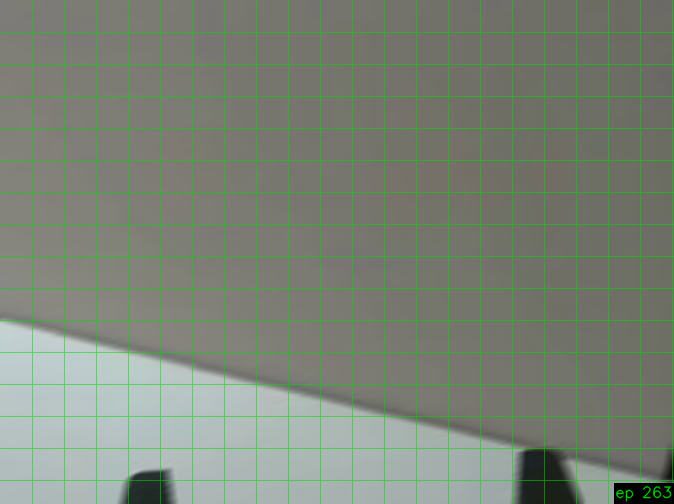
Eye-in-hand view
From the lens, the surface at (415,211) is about 358 millimetres away.
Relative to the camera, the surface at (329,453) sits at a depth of 383 millimetres.
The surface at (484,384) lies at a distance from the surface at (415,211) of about 89 millimetres.
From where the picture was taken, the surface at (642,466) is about 371 millimetres away.
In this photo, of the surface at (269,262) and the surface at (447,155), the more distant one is the surface at (269,262).
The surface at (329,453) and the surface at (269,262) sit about 93 millimetres from each other.
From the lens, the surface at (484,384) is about 386 millimetres away.
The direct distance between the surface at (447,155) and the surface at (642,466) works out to 162 millimetres.
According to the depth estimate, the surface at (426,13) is 318 millimetres from the camera.
